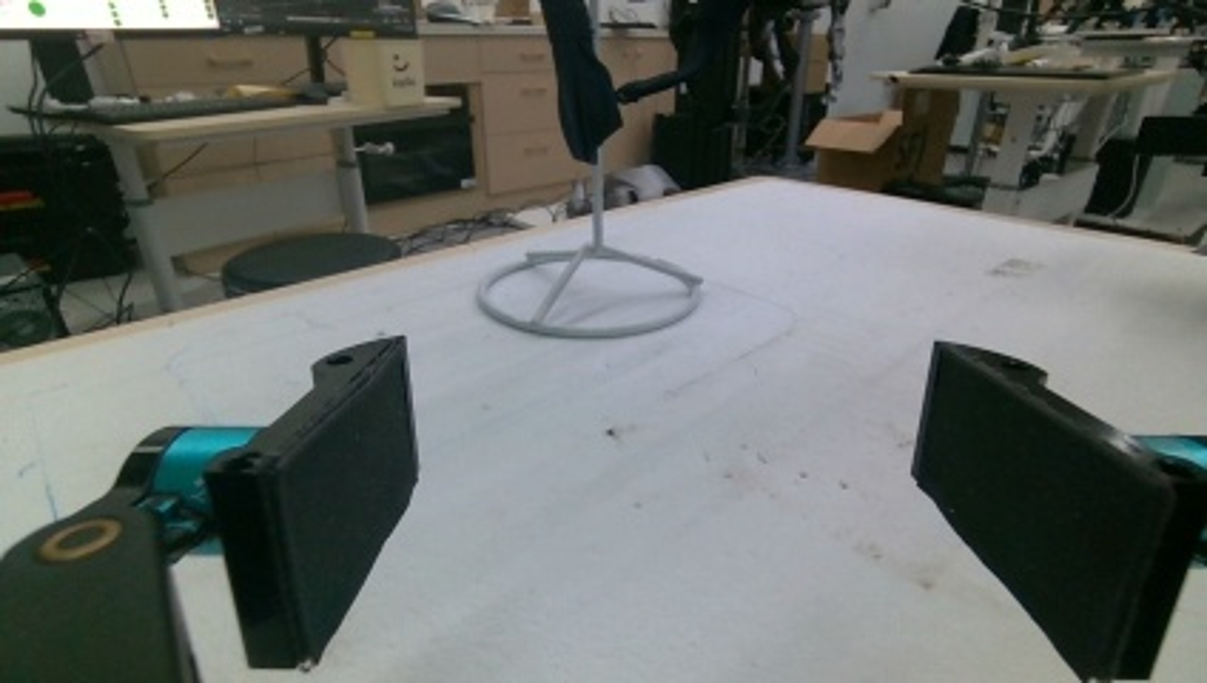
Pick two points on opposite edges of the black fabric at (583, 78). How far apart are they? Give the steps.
True span ≈ 2.2 cm
Endpoints: (558, 83), (609, 73)
Span in pixels = sqrt((609 - 558)^2 + (83 - 73)^2) = 52 px
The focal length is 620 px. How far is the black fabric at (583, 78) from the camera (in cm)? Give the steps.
Depth = focal length * true span / span in pixels = 620 * 2.2 / 52 = 26.2 cm
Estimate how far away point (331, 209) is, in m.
1.916
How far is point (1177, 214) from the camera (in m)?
2.779
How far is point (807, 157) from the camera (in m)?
3.711
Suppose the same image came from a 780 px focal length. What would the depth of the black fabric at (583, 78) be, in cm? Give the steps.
Depth = focal length * true span / span in pixels = 780 * 2.2 / 52 = 33.0 cm
